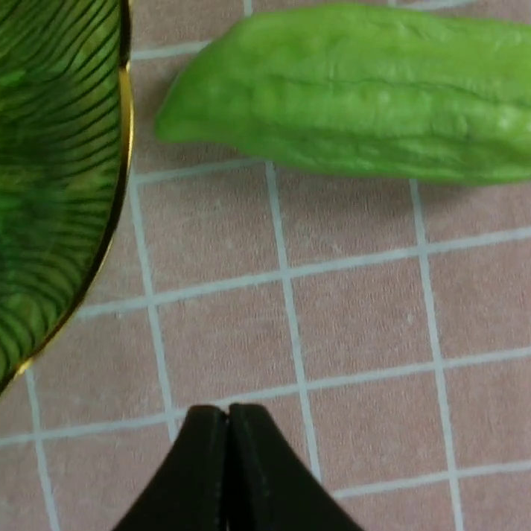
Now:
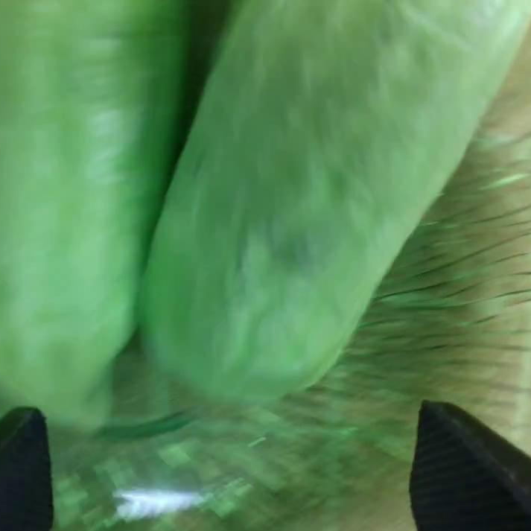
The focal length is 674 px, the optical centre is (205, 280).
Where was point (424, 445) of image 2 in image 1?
on the gripper
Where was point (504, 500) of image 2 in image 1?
on the gripper
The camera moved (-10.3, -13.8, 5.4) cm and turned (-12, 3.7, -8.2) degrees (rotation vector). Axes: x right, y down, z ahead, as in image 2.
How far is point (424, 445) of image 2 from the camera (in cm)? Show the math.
Match in image 1: it moves with the camera, so can't triangulate
Depth ≈ 11.1 cm
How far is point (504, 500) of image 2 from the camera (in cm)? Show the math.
Match in image 1: it moves with the camera, so can't triangulate
Depth ≈ 8.5 cm
